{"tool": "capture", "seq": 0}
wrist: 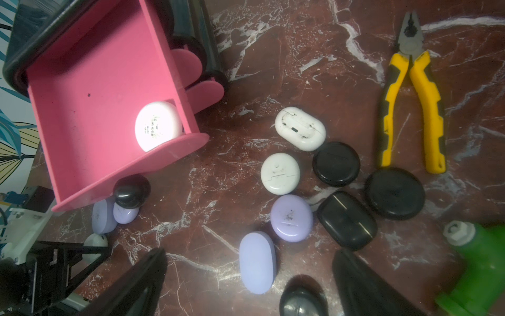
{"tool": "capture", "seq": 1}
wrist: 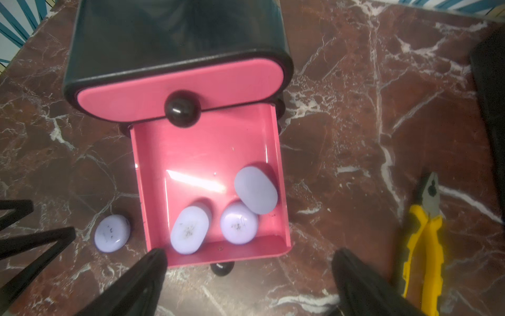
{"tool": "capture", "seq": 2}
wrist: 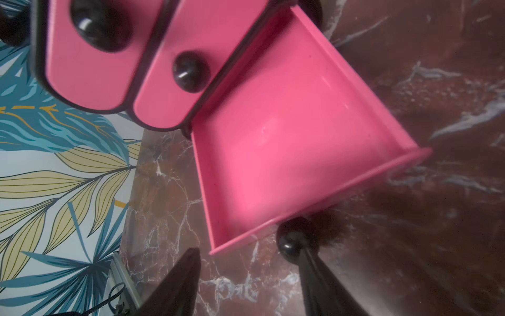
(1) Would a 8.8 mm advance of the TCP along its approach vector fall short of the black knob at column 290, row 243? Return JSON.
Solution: {"value": true}
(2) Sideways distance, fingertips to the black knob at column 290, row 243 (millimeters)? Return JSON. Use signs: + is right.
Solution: {"right_mm": 28}
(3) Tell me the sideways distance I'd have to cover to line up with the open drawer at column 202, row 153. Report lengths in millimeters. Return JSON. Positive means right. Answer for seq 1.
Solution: {"right_mm": -62}
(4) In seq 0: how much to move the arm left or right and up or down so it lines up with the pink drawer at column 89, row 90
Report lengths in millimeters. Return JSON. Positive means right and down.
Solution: {"right_mm": -189, "down_mm": -59}
